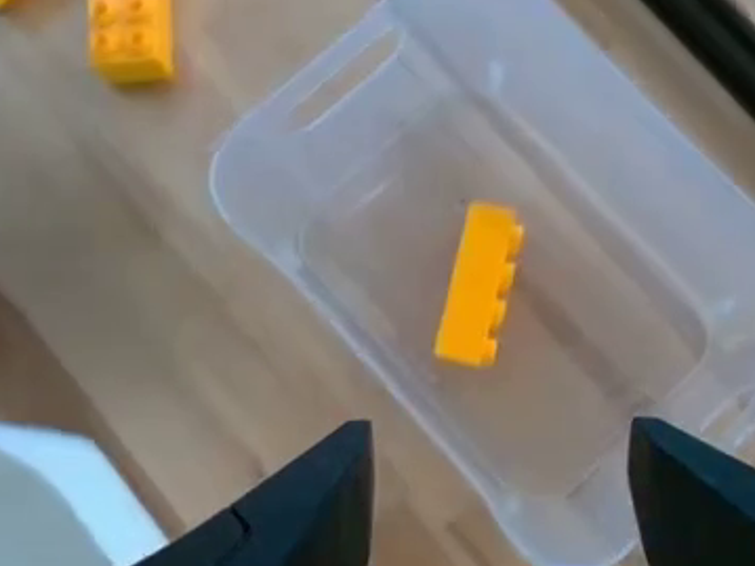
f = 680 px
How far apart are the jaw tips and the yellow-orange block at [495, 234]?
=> approx. 18.1cm
